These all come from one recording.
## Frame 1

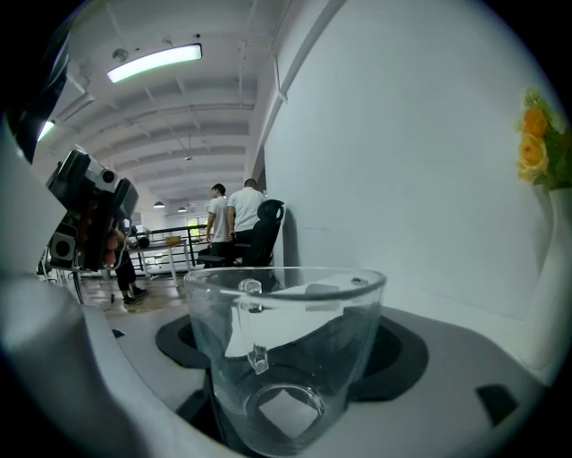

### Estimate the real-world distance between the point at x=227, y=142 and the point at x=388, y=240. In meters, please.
4.74 m

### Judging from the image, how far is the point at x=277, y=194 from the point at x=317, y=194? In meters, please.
0.83 m

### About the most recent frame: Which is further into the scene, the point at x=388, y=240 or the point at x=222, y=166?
the point at x=222, y=166

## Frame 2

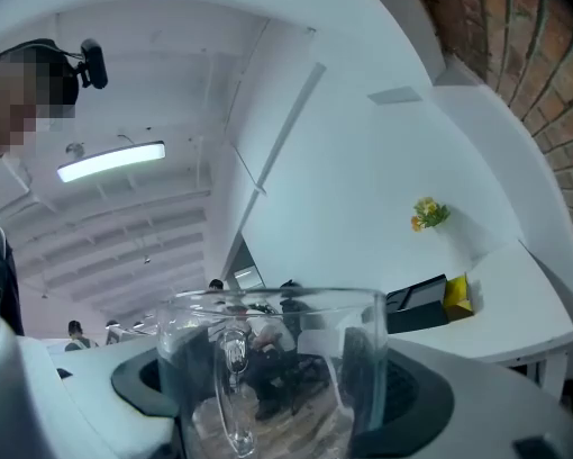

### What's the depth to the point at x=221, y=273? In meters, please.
4.25 m

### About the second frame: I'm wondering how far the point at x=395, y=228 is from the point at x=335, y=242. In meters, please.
0.44 m

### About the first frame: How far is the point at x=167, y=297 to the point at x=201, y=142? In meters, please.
4.08 m

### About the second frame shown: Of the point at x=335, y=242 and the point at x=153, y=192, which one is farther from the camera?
the point at x=153, y=192

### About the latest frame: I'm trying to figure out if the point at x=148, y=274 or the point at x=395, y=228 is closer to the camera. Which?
the point at x=395, y=228

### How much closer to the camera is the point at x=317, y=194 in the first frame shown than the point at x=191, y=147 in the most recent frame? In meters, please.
1.49 m

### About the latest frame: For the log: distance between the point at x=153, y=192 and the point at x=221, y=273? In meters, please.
2.64 m

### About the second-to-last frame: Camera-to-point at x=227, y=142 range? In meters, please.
3.55 m

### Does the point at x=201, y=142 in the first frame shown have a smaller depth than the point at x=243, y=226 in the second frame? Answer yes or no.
no

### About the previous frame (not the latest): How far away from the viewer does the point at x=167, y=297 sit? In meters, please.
1.59 m

